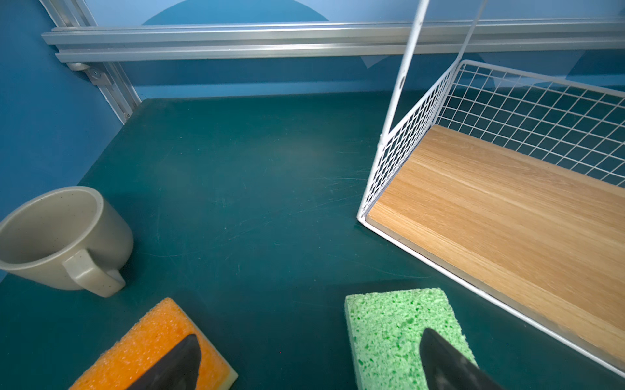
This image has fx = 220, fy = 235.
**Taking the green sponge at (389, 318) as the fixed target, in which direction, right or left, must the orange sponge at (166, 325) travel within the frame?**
right

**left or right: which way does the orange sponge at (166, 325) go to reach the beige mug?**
left

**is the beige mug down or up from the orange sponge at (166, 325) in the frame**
up

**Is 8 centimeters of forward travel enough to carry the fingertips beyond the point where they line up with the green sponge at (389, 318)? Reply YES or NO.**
YES

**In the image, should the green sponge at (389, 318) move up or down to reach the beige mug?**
up

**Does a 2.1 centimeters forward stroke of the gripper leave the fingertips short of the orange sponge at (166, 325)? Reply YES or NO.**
YES

